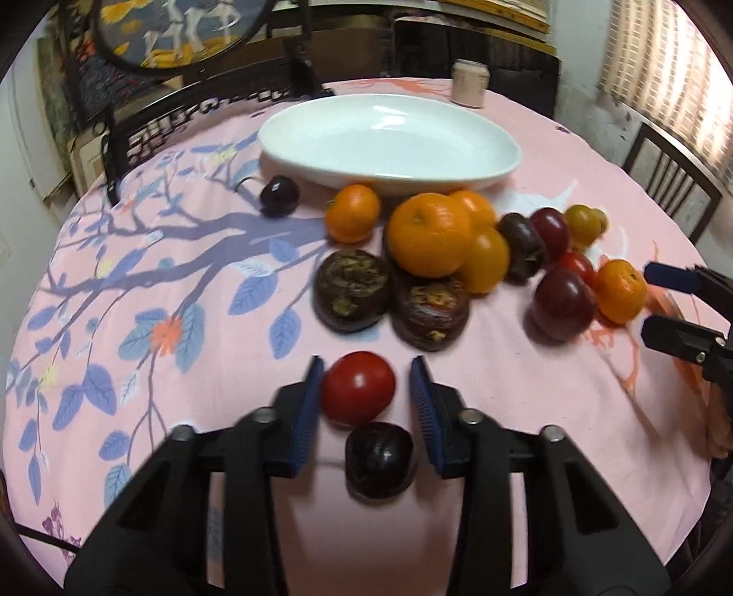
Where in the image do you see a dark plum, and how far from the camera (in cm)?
(379, 459), 7.9 cm

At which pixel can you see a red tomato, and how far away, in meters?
[358,388], 0.100 meters

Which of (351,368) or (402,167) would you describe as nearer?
(351,368)

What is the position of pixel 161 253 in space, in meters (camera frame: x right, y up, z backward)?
(-0.161, 0.029, -0.179)

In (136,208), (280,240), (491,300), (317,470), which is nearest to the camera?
(317,470)

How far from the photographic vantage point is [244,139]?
11.63 inches

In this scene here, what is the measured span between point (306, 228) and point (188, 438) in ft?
0.503

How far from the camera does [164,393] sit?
0.114m

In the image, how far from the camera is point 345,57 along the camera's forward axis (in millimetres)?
836

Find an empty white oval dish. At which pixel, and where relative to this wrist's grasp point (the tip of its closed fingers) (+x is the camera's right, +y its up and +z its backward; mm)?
(390, 138), offset (26, 201, -145)

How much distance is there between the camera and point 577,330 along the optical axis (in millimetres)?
116

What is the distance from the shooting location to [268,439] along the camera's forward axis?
70mm

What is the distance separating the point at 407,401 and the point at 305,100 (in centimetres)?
49.9

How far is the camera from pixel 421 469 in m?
0.099

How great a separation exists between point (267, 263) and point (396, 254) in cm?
8.6

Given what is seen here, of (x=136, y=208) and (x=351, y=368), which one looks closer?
(x=351, y=368)

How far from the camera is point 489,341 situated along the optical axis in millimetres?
136

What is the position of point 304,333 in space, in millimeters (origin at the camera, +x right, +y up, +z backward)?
(-31, -21, -140)

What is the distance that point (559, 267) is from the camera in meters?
0.127

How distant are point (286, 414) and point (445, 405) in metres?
0.051
